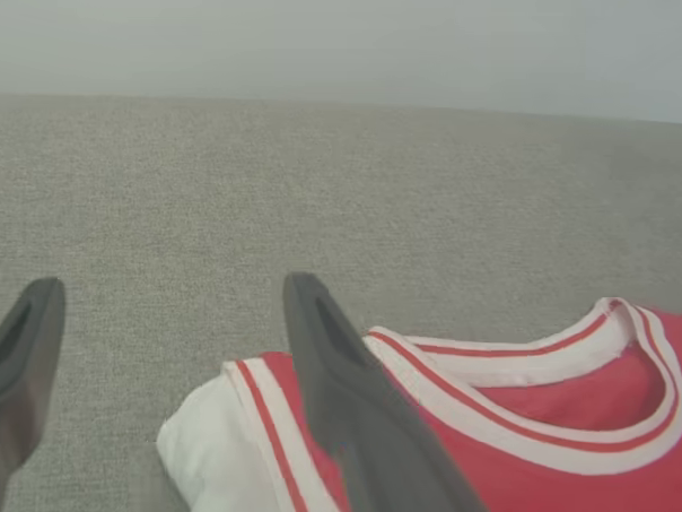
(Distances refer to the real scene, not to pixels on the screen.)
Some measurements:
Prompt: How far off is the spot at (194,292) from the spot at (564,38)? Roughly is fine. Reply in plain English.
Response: Close to 592 mm.

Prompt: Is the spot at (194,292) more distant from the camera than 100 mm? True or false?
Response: True.

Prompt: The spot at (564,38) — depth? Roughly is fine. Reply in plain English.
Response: Estimated at 688 mm.

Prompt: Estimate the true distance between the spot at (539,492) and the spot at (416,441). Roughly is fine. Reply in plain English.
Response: approx 176 mm

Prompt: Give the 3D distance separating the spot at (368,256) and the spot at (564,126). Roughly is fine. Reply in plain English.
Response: Just about 280 mm.

